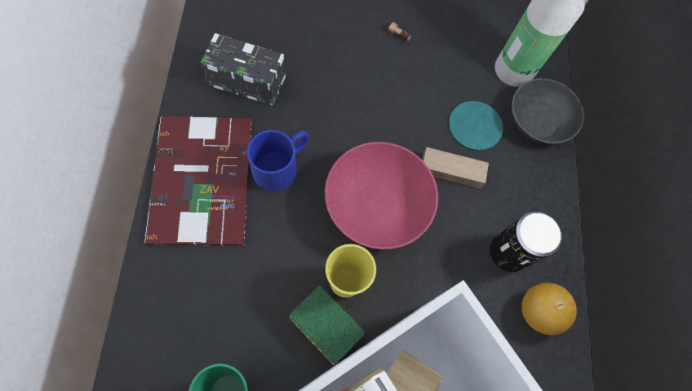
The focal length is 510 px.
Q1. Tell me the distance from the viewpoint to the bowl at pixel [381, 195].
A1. 0.851m

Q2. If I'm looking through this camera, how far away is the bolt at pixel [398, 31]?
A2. 0.954m

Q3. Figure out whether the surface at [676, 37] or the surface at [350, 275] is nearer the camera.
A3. the surface at [350, 275]

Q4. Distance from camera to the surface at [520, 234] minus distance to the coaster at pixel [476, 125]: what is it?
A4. -0.188m

